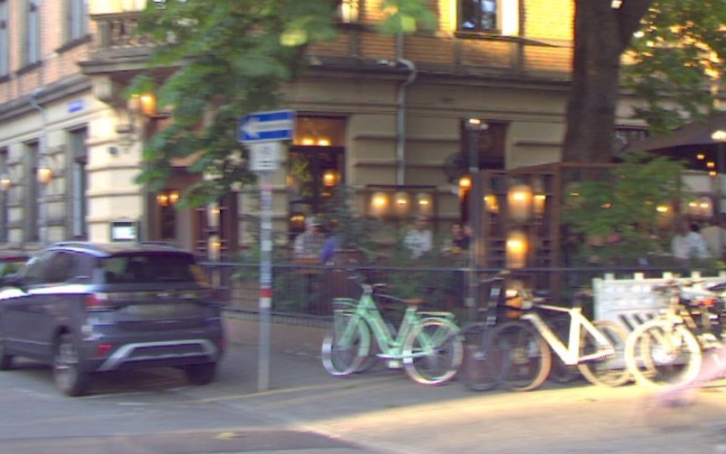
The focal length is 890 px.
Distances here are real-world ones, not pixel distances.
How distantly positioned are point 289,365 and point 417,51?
8.86m

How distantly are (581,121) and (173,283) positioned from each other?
619 cm

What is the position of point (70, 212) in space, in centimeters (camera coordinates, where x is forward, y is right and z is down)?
(1802, -610, -29)

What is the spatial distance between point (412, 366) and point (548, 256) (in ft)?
9.84

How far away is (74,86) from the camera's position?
1716 centimetres

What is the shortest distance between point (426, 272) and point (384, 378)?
1685 millimetres

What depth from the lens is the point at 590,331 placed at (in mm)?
9977

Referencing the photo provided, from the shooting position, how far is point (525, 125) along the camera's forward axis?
1820 cm

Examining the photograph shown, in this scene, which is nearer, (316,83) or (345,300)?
(345,300)

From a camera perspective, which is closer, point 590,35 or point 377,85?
point 590,35

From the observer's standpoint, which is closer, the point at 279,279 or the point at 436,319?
the point at 436,319

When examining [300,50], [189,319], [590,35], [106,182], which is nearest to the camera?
[189,319]

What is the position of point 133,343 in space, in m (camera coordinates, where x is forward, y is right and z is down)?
(8.94, -2.37, 1.15)

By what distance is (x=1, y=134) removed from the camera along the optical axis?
67.8 ft

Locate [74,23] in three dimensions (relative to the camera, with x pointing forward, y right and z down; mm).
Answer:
(18080, -6029, -4094)

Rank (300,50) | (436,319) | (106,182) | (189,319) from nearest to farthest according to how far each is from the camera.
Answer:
(189,319) < (436,319) < (300,50) < (106,182)

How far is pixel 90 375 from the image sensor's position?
8861 mm

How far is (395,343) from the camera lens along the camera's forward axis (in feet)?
32.5

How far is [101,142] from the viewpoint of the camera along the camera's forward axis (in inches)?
645

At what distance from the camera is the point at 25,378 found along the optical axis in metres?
9.47

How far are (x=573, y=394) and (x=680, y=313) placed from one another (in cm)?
221

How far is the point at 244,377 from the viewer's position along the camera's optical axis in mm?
9699

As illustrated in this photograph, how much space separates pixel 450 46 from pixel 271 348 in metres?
8.25
